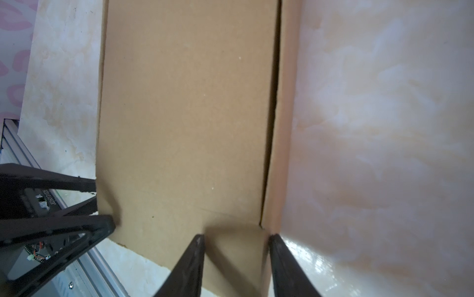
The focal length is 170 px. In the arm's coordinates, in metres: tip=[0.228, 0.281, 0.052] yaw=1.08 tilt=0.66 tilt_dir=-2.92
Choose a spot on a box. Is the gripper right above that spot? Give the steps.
Box: at (200, 61)
Spot straight below the gripper: (233, 244)
Offset right in the image ≈ -0.017 m
Offset up in the image ≈ 0.098 m
Image right, in the arm's axes = (cos(yaw), sin(yaw)) = (cos(1.08), sin(1.08)) = (0.471, 0.882)
Image up, in the arm's axes = (-sin(yaw), cos(yaw)) = (-0.882, 0.471)
Move = offset right × image right + offset up × image up = -0.017 × (0.471, 0.882) + 0.098 × (-0.882, 0.471) = (-0.094, 0.031) m
Target = tip + move = (0.228, 0.281) + (-0.094, 0.031) = (0.134, 0.312) m
Distance to move = √((-0.094)² + 0.031²) = 0.099 m
Lined up (within 0.02 m)? 0.099 ≥ 0.02, so no
